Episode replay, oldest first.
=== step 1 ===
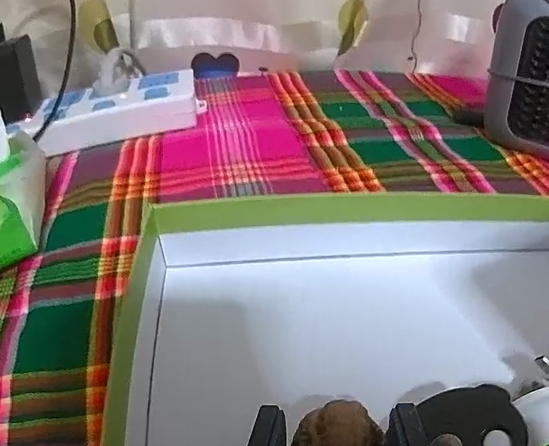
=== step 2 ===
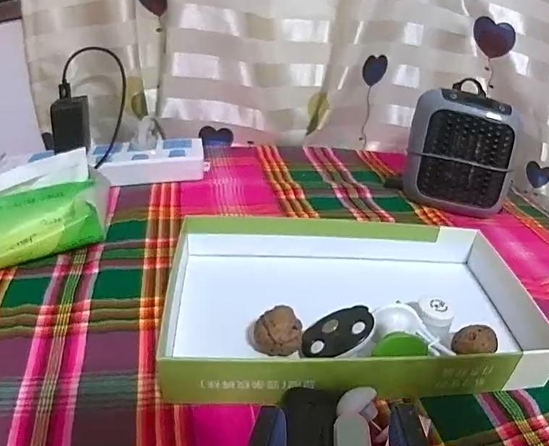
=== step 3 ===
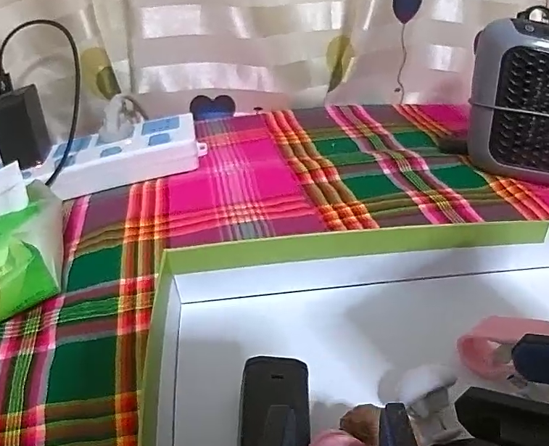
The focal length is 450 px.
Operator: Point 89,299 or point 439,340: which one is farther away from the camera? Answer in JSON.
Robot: {"result": "point 89,299"}
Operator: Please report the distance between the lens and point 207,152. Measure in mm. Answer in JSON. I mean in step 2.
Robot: {"result_mm": 573}
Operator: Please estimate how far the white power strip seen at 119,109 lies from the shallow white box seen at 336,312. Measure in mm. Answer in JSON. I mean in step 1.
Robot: {"result_mm": 232}
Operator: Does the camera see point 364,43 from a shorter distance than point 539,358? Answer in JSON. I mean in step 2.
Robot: {"result": false}
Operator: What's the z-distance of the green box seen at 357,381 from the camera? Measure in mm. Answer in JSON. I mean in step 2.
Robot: {"result_mm": 220}
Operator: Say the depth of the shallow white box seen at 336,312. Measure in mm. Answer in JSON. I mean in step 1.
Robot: {"result_mm": 180}
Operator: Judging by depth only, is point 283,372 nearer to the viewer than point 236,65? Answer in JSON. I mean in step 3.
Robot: {"result": true}
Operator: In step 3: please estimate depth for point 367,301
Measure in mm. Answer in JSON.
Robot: {"result_mm": 217}
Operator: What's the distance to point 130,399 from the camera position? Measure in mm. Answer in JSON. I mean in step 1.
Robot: {"result_mm": 128}
